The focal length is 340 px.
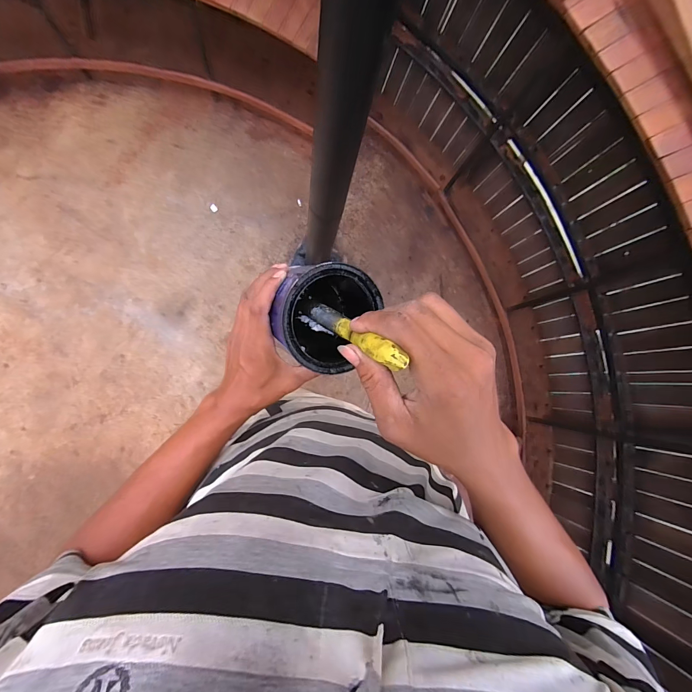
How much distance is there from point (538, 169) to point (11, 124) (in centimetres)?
210.4

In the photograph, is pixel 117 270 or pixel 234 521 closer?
pixel 234 521

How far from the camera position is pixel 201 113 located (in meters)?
1.461

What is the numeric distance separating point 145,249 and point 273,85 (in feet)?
2.818

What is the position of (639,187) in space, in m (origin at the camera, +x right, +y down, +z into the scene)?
(1.009, -0.544, 1.180)

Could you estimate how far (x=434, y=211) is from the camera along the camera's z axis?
62.62 inches

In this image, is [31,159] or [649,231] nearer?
[649,231]

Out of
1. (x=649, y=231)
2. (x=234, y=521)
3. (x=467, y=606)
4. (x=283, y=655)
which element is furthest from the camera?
(x=649, y=231)

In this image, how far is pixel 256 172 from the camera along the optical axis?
1493 millimetres

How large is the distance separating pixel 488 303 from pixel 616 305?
47.2cm

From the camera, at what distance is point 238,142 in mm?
1498

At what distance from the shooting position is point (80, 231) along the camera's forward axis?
53.57 inches

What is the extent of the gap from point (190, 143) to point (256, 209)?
1.259ft

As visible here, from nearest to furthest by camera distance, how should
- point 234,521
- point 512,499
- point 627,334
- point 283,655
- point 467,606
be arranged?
1. point 283,655
2. point 467,606
3. point 234,521
4. point 512,499
5. point 627,334

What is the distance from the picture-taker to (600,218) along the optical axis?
1.318m

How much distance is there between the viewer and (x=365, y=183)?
1.601 metres

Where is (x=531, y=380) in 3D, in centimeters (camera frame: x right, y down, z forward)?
(91.6, 17.2, 169.1)

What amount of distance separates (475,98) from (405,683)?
1783 millimetres

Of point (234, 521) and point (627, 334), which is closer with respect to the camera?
point (234, 521)

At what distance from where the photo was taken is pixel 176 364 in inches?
53.94

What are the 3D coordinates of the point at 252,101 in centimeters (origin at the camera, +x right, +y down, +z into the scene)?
(-40.1, -104.8, 147.0)

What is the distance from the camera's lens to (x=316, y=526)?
0.725 feet

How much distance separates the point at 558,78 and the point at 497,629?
161.6 centimetres
